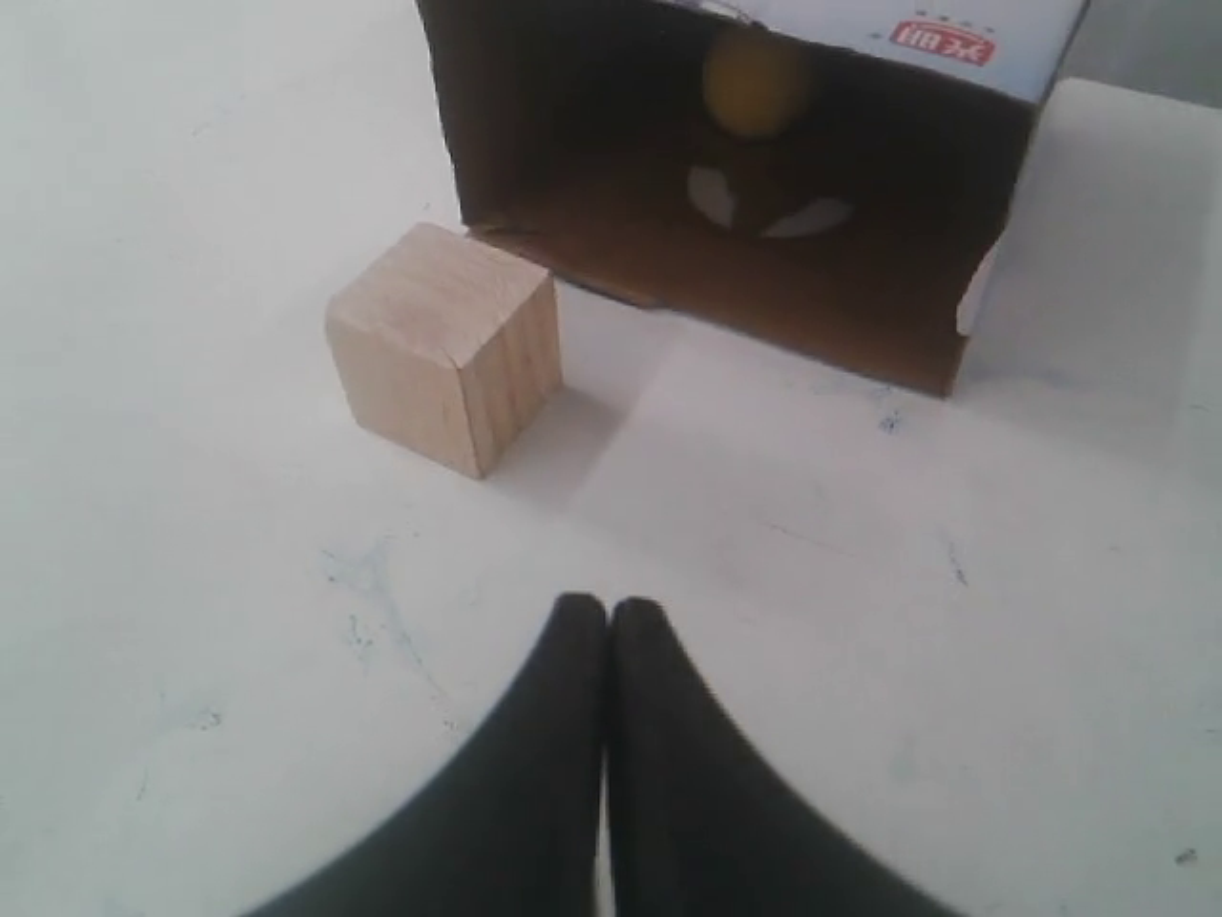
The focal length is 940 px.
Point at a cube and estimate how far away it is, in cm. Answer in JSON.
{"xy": [443, 335], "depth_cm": 32.5}
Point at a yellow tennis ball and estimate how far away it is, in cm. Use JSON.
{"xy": [757, 71], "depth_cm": 47.8}
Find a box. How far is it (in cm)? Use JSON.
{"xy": [583, 134], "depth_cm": 50.4}
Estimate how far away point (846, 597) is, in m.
0.33
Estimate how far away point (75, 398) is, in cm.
39.2
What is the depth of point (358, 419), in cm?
37.6
